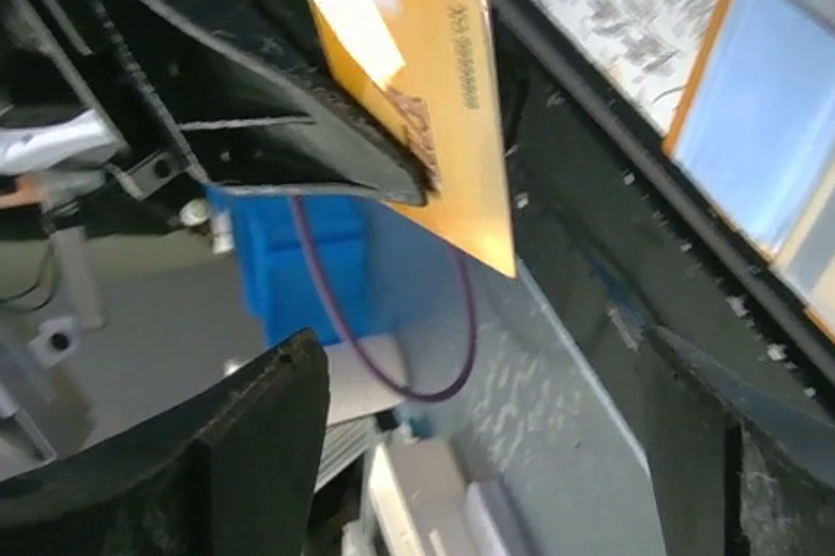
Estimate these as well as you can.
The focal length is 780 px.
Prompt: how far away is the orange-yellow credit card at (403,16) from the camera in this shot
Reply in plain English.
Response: About 6.2 in from the camera.

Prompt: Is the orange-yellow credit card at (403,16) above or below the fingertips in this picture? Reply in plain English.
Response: The orange-yellow credit card at (403,16) appears above the fingertips in the picture.

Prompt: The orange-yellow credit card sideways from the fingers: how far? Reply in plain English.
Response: 0.6 in to the left, roughly.

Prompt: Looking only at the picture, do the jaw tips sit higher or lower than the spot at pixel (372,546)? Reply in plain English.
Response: In the picture, the jaw tips appear higher than the spot at pixel (372,546).

